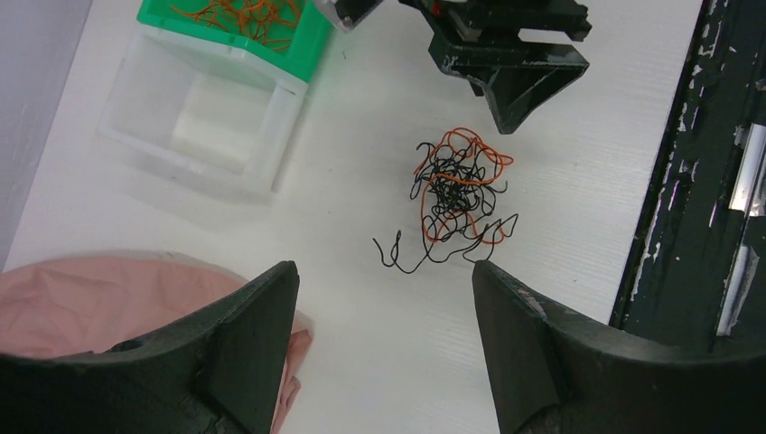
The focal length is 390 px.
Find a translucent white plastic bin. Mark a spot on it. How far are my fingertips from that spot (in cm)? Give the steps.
Where the fingertips would meet: pixel (383, 267), depth: about 14.9 cm
Translucent white plastic bin: pixel (203, 106), depth: about 45.2 cm
Forward = object depth - fingertip depth = 45.2 - 14.9 = 30.3 cm
Right of the fingertips: about -21.4 cm
Down from the fingertips: about -15.0 cm
Straight-line distance = sqrt(forward^2 + right^2 + down^2) = sqrt(30.3^2 + (-21.4)^2 + (-15.0)^2) = 40.0 cm
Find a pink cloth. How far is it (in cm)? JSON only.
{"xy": [80, 303], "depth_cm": 44.6}
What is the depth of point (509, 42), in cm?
20.6
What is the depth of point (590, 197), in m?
0.33
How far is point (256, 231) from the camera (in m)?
0.42
